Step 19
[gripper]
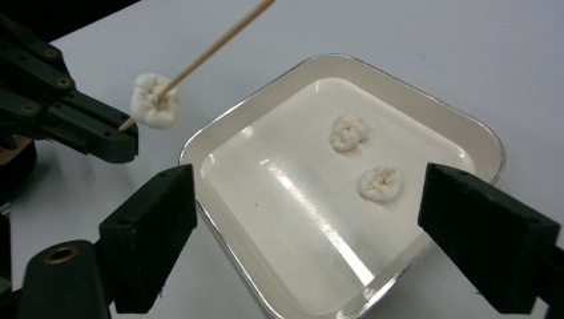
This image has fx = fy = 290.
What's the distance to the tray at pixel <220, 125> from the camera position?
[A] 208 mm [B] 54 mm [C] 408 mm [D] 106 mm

[A] 208 mm

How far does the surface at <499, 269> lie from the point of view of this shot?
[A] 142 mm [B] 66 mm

[B] 66 mm

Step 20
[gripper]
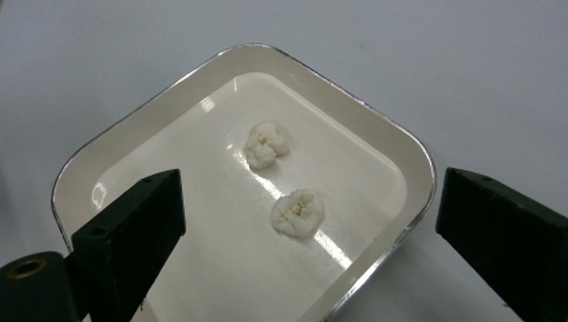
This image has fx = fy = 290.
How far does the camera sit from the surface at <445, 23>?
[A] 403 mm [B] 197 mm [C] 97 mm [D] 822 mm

[B] 197 mm

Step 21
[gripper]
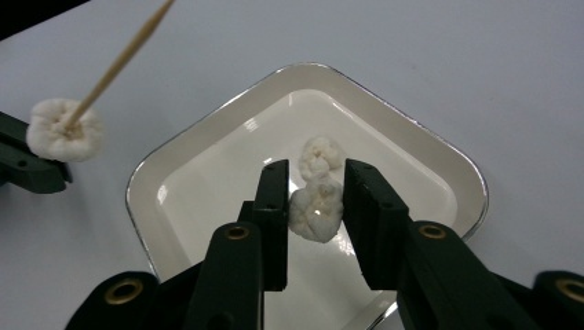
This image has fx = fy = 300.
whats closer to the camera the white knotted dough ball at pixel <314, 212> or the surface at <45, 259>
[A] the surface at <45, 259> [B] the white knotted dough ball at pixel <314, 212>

[B] the white knotted dough ball at pixel <314, 212>

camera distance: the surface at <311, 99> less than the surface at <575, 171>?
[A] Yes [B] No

[B] No

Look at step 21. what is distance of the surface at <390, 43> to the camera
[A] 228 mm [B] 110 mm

[A] 228 mm

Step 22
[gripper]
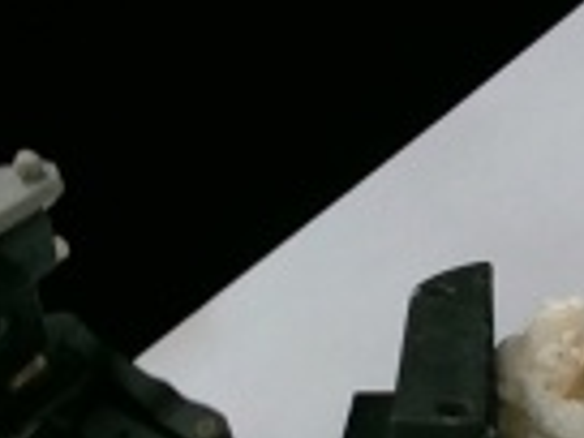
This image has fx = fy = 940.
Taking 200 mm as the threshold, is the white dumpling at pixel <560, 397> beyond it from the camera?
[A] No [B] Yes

[A] No

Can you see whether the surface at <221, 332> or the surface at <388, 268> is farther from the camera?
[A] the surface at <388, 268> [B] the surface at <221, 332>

[B] the surface at <221, 332>

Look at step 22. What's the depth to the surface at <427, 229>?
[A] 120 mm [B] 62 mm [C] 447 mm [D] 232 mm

[C] 447 mm

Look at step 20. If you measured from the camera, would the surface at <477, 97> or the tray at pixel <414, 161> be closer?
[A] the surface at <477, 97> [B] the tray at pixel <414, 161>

[B] the tray at pixel <414, 161>

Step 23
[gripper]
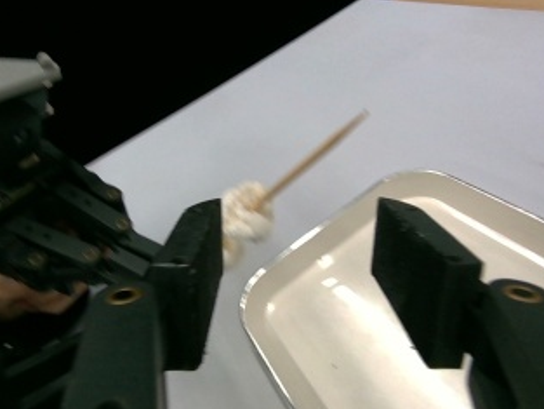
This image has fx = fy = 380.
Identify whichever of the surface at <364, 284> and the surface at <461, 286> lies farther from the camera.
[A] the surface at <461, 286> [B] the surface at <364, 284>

[B] the surface at <364, 284>

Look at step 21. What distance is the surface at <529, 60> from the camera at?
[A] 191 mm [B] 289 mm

[A] 191 mm

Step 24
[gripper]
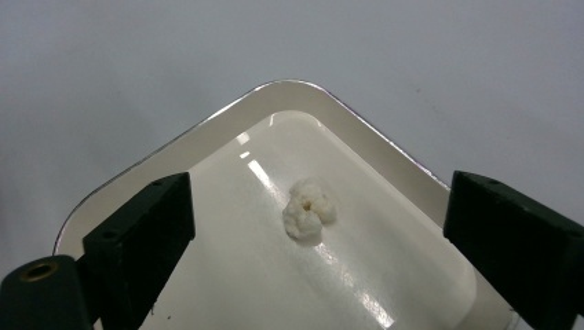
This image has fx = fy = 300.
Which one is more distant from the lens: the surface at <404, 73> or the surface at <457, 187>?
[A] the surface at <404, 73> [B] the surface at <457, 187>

[A] the surface at <404, 73>

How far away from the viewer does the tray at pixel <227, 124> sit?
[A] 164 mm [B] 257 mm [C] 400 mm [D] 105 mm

[A] 164 mm

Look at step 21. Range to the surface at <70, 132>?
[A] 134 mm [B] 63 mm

[A] 134 mm

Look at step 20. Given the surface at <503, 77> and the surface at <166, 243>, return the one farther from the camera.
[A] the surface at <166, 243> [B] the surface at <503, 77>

[B] the surface at <503, 77>

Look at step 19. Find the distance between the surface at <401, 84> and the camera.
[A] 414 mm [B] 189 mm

[B] 189 mm

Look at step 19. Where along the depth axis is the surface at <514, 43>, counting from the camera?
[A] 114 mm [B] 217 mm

[B] 217 mm

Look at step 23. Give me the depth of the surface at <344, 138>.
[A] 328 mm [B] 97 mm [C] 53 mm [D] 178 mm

[A] 328 mm

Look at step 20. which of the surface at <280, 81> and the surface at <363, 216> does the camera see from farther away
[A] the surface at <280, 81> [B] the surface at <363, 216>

[A] the surface at <280, 81>

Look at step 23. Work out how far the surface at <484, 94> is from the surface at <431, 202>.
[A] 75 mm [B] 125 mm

[B] 125 mm

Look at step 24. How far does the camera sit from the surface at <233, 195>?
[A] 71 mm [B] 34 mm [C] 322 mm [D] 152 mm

[D] 152 mm

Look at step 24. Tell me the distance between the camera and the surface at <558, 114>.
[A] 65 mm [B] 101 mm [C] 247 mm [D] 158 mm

[D] 158 mm

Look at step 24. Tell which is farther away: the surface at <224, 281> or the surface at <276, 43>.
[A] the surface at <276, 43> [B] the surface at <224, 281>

[A] the surface at <276, 43>

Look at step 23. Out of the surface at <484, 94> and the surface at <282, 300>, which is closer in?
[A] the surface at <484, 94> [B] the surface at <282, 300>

[B] the surface at <282, 300>

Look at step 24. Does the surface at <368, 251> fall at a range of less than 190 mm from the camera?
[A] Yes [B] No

[A] Yes

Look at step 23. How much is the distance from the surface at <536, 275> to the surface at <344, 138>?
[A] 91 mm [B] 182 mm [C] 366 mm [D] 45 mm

[B] 182 mm

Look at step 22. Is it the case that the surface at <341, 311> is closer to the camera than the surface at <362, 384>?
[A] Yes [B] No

[B] No

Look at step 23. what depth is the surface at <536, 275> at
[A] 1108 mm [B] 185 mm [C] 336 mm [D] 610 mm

[B] 185 mm

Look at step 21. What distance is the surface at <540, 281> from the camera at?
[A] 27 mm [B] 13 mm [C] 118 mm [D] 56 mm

[D] 56 mm

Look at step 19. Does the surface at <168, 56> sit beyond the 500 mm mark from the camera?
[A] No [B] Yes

[A] No

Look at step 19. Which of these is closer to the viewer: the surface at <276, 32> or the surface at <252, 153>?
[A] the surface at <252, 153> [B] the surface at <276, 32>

[A] the surface at <252, 153>

